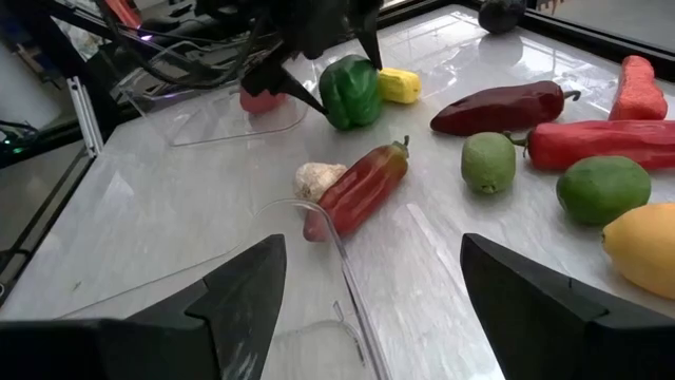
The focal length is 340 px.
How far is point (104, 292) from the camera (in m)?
0.332
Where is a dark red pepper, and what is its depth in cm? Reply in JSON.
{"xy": [496, 106], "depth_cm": 33.8}
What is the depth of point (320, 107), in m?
0.405
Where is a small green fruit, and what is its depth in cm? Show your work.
Location: (487, 162)
Opposite edges: (488, 132), (488, 194)
Apparent span = 194 - 132 = 62 px
True span ≈ 5.4 cm
Distance from the camera = focal length * true span / apparent span = 340 * 5.4 / 62 = 29.6 cm
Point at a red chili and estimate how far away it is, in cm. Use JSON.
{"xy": [359, 190], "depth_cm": 29.7}
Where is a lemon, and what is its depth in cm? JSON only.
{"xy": [643, 248], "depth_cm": 19.2}
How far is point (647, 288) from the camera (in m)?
0.200
